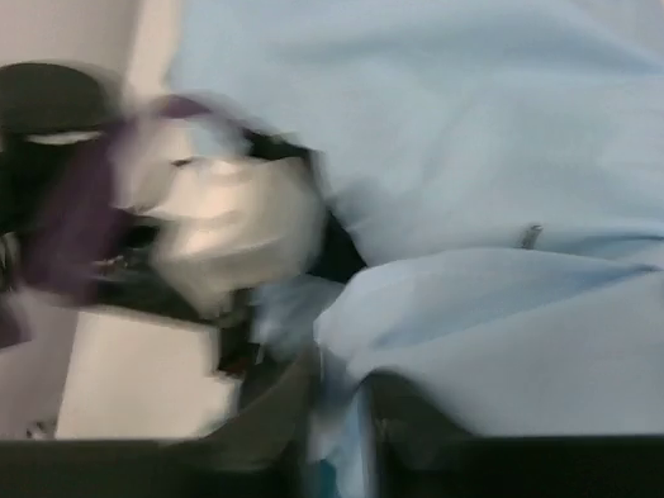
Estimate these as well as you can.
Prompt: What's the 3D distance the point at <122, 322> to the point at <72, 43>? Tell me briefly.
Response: About 460 mm, straight-line.

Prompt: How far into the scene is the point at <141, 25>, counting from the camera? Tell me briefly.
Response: Around 711 mm.

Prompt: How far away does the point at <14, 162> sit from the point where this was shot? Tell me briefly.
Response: I'd estimate 199 mm.

